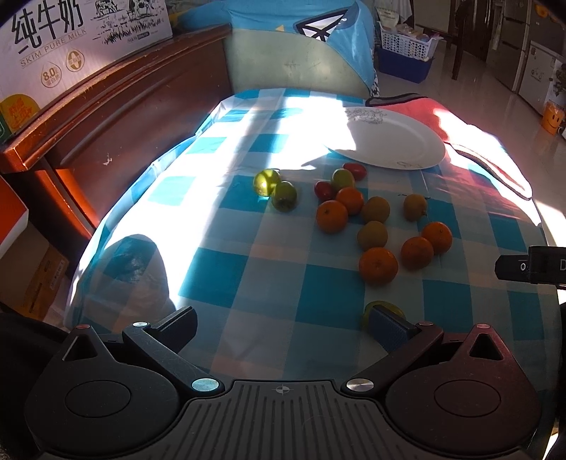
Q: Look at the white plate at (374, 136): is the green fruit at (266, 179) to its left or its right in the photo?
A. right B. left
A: B. left
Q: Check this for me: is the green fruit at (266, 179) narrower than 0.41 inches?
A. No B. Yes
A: A. No
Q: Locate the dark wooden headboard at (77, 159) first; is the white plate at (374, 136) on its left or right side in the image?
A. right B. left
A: A. right
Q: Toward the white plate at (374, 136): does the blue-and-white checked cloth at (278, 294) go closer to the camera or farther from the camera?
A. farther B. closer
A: A. farther
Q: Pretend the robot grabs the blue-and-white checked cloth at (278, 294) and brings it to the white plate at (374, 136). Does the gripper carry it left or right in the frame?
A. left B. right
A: B. right
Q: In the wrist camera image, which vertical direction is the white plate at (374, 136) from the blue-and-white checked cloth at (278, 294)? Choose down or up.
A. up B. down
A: A. up
